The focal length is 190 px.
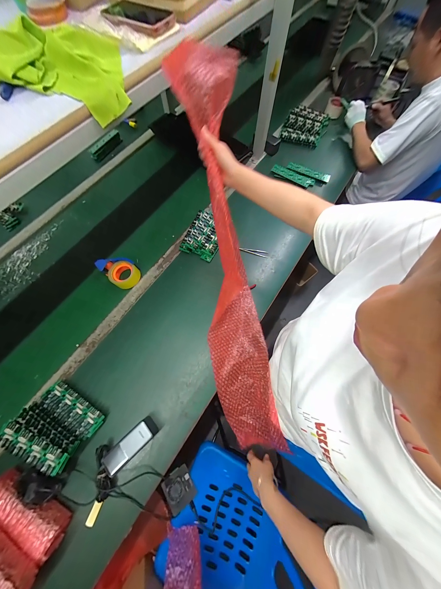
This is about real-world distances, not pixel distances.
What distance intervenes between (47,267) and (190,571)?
43.72 inches

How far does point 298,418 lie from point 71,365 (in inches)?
26.42

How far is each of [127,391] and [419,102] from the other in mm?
1422

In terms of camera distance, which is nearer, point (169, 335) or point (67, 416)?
point (67, 416)

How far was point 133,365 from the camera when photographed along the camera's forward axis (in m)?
0.64

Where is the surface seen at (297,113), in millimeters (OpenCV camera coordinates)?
(385, -903, 931)

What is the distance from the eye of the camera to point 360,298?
0.784 feet

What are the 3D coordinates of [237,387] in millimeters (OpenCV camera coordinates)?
(55, 294, 594)

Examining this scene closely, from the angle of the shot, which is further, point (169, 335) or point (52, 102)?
point (169, 335)

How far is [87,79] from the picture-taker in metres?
0.33

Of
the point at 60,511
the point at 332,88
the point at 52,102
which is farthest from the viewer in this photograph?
the point at 332,88

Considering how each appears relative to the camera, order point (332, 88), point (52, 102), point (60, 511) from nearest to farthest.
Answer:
point (52, 102), point (60, 511), point (332, 88)

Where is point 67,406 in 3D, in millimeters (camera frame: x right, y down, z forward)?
(-429, 313, 523)

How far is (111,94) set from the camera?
13.01 inches

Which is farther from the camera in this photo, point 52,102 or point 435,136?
point 435,136

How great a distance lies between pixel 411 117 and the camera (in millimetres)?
679

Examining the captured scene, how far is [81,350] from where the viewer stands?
2.013 feet

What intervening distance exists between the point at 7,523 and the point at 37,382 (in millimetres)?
318

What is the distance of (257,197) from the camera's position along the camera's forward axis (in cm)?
45.5

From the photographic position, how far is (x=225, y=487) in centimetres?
74.0

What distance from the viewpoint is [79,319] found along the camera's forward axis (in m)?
0.66

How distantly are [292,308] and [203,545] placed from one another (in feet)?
4.09

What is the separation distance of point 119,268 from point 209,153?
0.48m
